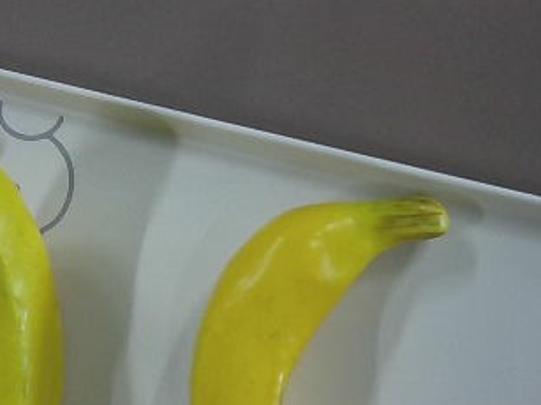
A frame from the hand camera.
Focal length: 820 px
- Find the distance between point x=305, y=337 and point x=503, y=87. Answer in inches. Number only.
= 4.6
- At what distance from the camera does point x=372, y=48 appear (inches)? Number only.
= 12.4
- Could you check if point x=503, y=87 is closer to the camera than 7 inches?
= nope
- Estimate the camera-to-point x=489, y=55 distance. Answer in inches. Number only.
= 12.0
